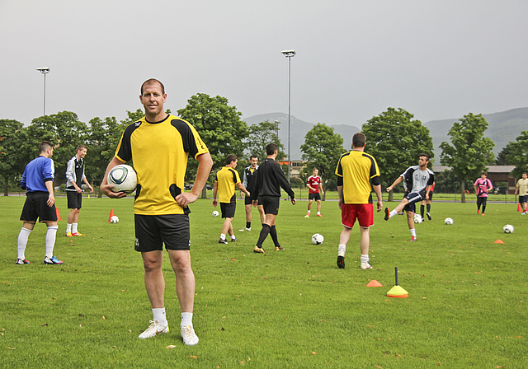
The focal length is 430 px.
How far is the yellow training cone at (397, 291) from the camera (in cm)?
581.6
